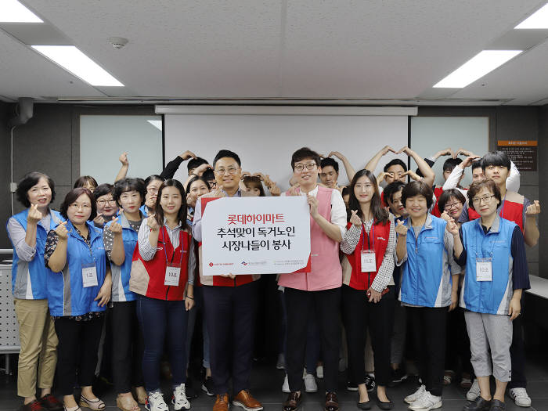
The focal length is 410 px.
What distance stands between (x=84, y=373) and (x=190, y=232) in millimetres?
1198

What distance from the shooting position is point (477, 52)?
3.25m

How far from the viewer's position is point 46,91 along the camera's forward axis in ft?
14.6

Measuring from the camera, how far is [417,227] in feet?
9.23

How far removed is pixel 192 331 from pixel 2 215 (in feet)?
10.6

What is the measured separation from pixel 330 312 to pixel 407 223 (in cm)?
82

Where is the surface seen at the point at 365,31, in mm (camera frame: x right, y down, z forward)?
(625, -1180, 2816)

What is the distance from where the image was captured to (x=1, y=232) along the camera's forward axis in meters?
4.90

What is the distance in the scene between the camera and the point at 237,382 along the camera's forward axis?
9.32ft

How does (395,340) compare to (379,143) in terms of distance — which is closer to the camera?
(395,340)

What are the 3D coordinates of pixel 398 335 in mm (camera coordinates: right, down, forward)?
(1009, 1056, 3371)

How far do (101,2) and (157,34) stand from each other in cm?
51

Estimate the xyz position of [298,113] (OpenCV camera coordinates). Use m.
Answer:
(0.30, -1.12, 5.03)

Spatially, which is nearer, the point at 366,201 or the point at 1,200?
the point at 366,201

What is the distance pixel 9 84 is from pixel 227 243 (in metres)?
3.16

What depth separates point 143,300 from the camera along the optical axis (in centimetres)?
270

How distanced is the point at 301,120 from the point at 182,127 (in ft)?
4.79

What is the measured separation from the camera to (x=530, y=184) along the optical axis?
525 centimetres

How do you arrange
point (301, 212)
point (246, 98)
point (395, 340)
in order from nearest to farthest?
1. point (301, 212)
2. point (395, 340)
3. point (246, 98)

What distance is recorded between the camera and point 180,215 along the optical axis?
2.81 m

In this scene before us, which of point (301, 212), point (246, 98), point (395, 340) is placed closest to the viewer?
point (301, 212)

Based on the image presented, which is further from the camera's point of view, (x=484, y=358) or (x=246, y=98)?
(x=246, y=98)

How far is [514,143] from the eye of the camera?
521 centimetres
